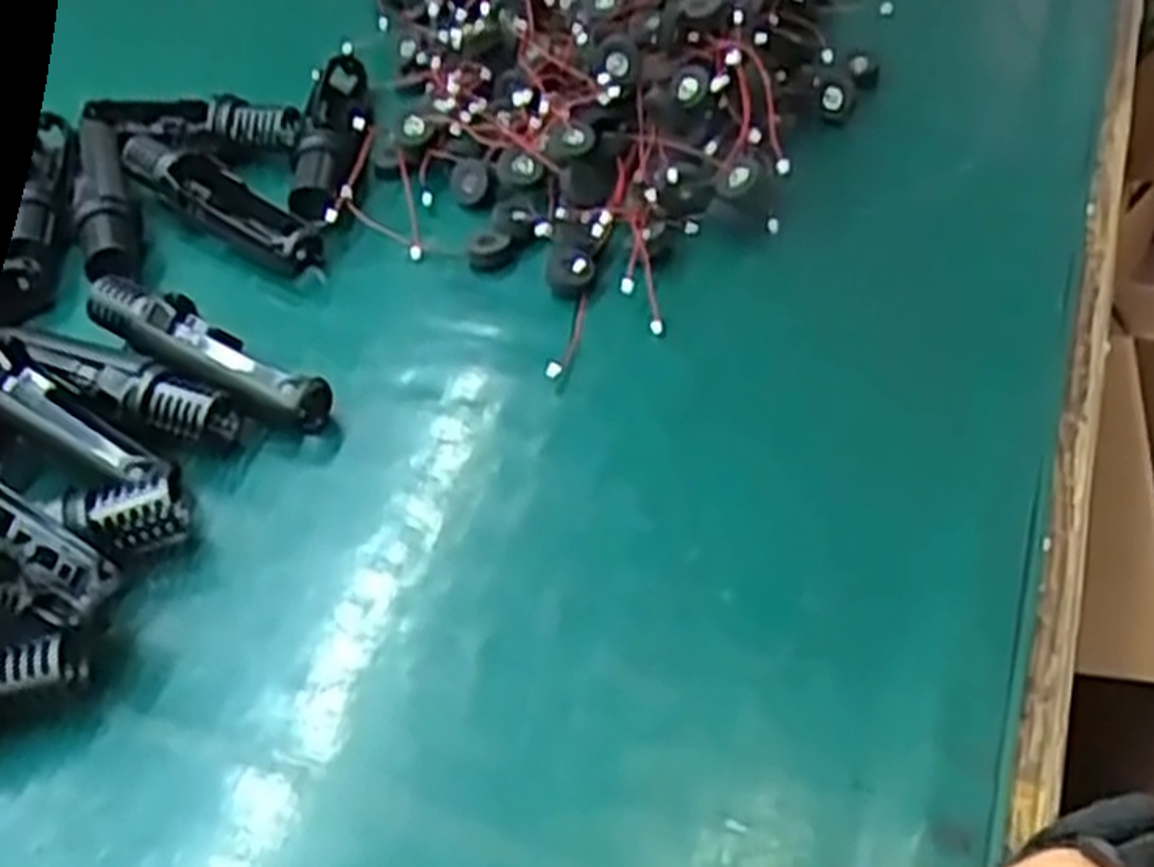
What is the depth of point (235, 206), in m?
0.554
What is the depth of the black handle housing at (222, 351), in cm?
49.8
